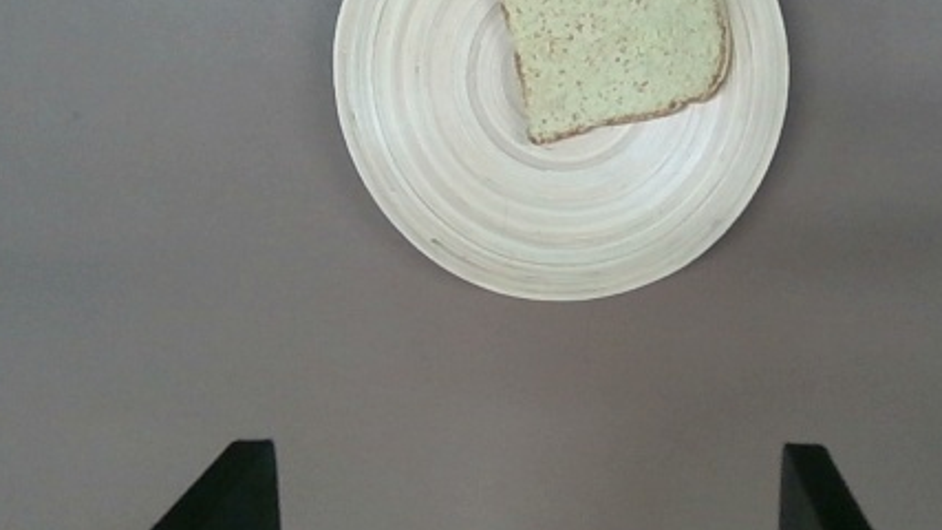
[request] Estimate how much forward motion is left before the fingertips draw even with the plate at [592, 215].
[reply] 43.8 cm
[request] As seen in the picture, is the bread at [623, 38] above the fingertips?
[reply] yes
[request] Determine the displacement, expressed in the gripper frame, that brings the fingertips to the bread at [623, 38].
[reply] right by 3.6 cm, up by 11.4 cm and forward by 41.4 cm
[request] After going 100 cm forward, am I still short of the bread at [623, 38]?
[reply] no
